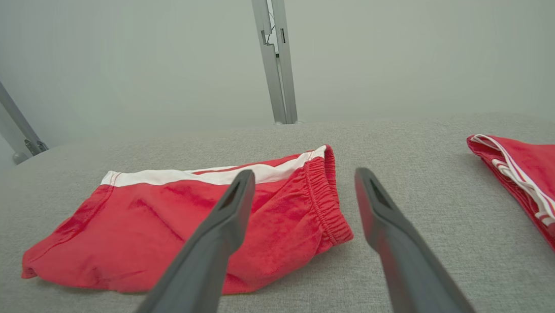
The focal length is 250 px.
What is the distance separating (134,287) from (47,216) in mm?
218

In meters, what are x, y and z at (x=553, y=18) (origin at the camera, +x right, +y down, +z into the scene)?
(0.651, -0.327, 0.513)

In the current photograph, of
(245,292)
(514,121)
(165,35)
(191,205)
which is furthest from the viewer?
(165,35)

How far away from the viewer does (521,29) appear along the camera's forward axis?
21.31 inches

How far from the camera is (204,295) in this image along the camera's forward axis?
6.4 centimetres

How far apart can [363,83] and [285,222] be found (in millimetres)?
593

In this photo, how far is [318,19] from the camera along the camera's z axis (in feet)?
2.043

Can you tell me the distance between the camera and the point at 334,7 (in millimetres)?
602

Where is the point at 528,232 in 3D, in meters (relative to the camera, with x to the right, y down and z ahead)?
(0.228, 0.069, 0.205)

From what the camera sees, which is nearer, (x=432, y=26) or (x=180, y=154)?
(x=180, y=154)

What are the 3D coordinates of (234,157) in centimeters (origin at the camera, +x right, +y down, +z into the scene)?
(-6.4, 0.2, 38.3)

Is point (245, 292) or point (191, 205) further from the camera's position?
point (191, 205)

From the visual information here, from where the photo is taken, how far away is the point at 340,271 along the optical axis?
0.684 feet

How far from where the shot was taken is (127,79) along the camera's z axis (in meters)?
0.815

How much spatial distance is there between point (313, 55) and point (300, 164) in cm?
51.1

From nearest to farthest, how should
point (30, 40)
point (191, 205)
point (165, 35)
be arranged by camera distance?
point (191, 205), point (165, 35), point (30, 40)

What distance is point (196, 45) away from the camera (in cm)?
71.8

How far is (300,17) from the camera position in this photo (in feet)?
2.062

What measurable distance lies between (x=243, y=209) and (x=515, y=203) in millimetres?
290

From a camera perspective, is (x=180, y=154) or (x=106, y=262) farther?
(x=180, y=154)

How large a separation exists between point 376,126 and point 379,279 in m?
0.280

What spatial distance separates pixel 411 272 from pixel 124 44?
3.009 ft

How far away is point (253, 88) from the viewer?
75.5 cm
